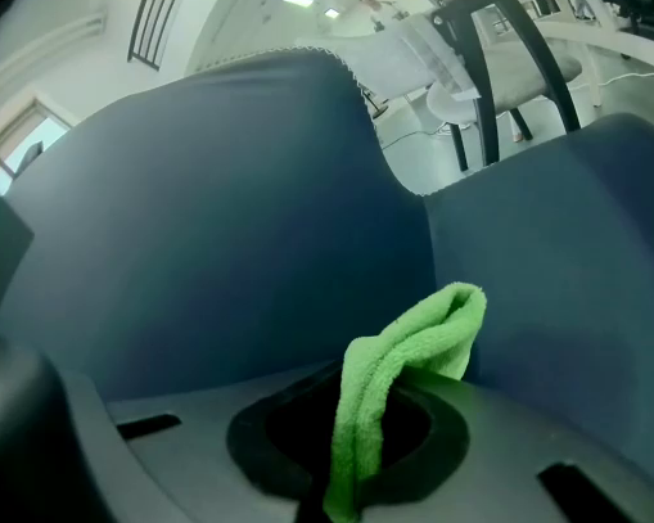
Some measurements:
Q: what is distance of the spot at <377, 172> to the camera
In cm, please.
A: 20 cm.
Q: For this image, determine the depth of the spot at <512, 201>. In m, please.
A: 0.16 m.
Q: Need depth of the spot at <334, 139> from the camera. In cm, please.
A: 18 cm.
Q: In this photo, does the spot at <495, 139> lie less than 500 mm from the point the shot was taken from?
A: Yes.
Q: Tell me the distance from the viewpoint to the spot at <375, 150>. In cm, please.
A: 21 cm.
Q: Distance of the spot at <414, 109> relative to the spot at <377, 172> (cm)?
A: 196 cm.
